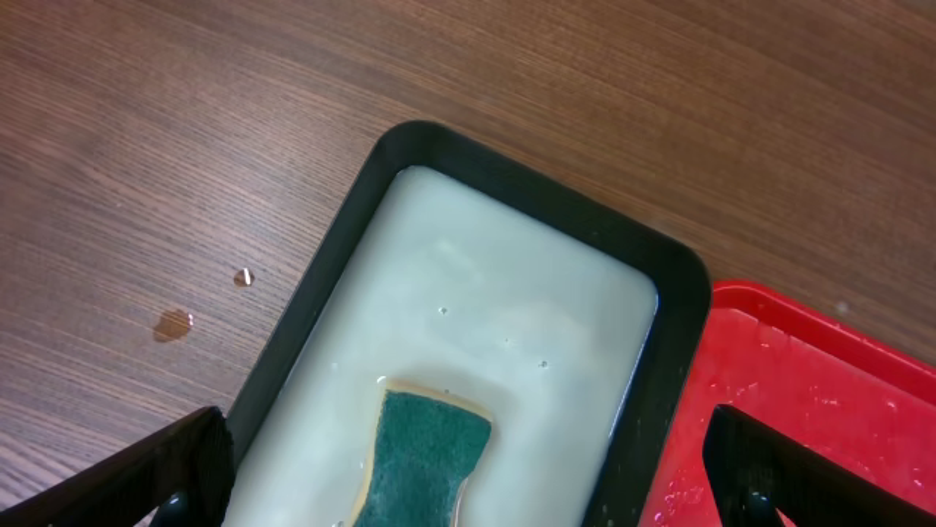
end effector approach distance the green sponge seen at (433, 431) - 11 cm
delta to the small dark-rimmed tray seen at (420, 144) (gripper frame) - left by 3 cm, up by 2 cm, forward by 19 cm
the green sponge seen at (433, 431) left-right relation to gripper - left
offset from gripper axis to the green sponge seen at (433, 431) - left by 2 cm, down by 11 cm
